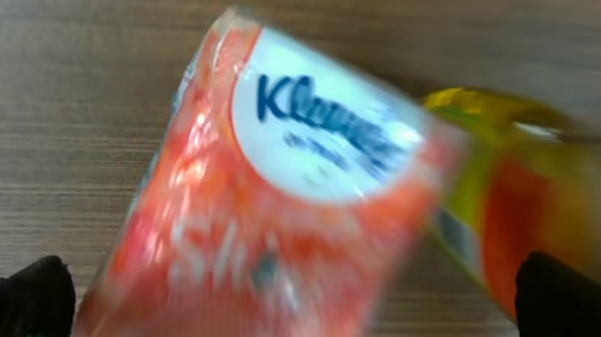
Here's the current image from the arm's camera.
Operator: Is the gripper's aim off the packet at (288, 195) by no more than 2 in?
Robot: yes
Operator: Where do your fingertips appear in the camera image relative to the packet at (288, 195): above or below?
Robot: below
